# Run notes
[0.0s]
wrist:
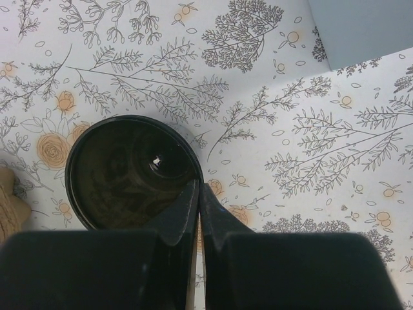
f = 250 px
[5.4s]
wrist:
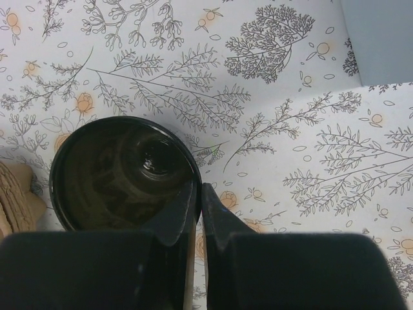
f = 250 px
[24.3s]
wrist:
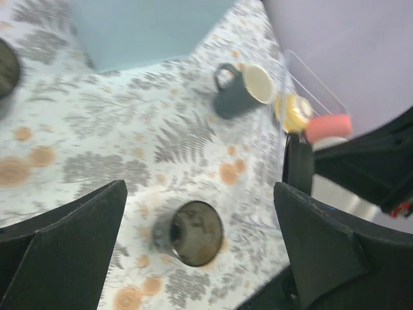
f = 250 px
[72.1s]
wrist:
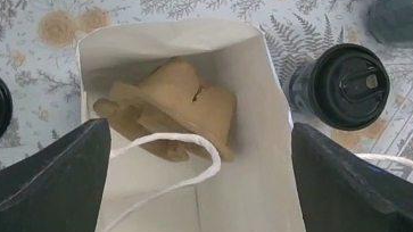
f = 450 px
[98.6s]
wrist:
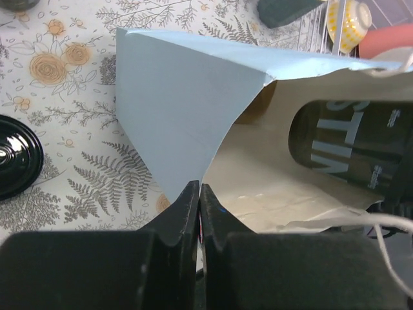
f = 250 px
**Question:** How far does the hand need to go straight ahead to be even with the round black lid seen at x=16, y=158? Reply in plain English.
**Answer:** The approach-axis offset between the TCP and the round black lid seen at x=16, y=158 is 9 cm.

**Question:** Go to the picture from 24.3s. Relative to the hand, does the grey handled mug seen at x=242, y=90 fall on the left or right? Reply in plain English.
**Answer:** The grey handled mug seen at x=242, y=90 is positioned to the gripper's right.

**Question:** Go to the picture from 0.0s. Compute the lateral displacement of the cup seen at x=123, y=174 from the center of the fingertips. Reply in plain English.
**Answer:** To line the gripper up with the cup seen at x=123, y=174, it needs to move 6 cm to the left.

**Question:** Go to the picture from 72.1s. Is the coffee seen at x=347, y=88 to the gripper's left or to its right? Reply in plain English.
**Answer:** With the gripper as reference, the coffee seen at x=347, y=88 sits to the right.

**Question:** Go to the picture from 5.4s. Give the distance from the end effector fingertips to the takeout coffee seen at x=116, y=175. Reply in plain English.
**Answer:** The distance from the fingertips to the takeout coffee seen at x=116, y=175 is 8 cm.

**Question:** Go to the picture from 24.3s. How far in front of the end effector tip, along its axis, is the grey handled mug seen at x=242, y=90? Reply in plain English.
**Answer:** Ignoring sideways offset, the grey handled mug seen at x=242, y=90 is ahead of the fingertips along the gripper's axis by 31 cm.

